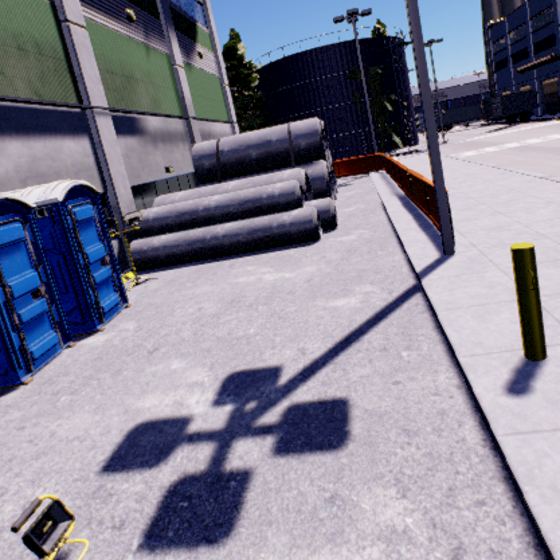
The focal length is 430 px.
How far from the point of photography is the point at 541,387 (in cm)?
399

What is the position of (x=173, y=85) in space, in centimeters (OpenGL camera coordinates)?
(-494, 914, -1922)

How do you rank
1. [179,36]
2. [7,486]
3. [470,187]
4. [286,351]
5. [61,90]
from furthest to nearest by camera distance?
[179,36], [470,187], [61,90], [286,351], [7,486]

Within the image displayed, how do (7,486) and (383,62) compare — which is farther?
(383,62)

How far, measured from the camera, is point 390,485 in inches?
142

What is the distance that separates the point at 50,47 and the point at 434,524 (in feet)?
44.8

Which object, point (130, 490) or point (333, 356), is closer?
point (130, 490)

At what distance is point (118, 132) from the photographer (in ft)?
46.8

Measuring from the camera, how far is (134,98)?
15561 millimetres

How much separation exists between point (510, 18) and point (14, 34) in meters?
69.2

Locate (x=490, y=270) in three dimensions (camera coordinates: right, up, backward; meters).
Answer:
(3.42, 0.18, -6.85)

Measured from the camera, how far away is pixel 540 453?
131 inches

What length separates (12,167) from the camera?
9.83m

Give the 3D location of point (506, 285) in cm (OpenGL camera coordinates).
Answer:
(332, -5, -619)

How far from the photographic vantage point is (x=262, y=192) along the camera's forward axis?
1256 cm

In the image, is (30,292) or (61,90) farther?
(61,90)

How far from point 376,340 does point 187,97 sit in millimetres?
18163

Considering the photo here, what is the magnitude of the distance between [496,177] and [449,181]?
184cm

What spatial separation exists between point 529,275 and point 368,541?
2.71m

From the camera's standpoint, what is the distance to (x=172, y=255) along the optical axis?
12863 mm

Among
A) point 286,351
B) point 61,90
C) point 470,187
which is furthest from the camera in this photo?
point 470,187

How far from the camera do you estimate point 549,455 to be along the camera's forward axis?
329cm

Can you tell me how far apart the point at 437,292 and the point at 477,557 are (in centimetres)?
411
